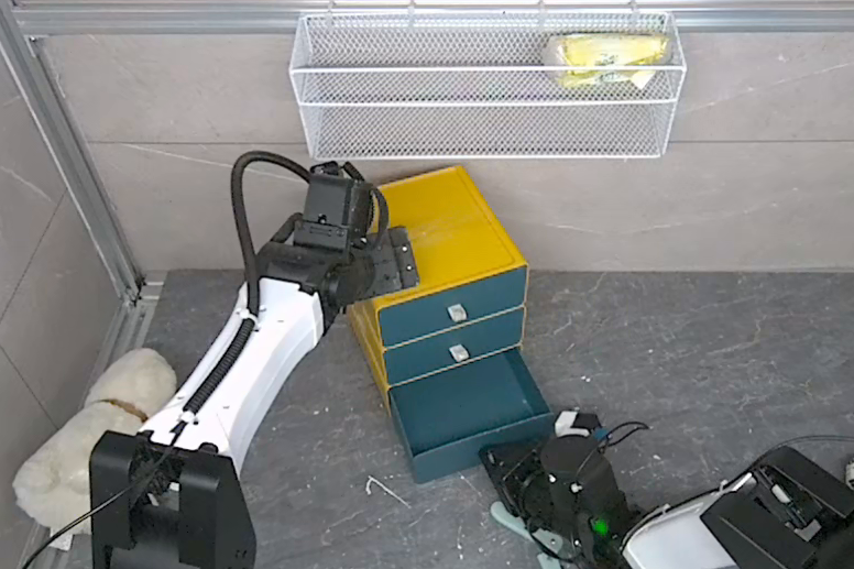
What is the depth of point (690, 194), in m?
1.159
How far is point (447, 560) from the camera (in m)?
0.940
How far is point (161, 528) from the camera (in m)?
0.551
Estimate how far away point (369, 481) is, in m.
1.006
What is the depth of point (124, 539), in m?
0.533
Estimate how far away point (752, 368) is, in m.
1.120
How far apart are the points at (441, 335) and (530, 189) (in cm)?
31.9
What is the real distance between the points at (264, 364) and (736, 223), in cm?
83.8
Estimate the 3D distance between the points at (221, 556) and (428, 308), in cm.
43.0
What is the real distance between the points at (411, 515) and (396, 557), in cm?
5.6
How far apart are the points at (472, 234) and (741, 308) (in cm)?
46.5
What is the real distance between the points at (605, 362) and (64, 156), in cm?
78.1
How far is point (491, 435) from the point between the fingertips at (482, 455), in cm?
3.9
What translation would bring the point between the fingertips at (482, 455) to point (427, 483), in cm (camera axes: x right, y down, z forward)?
-6.9, 3.7, 1.3
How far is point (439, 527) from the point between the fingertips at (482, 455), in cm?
10.2
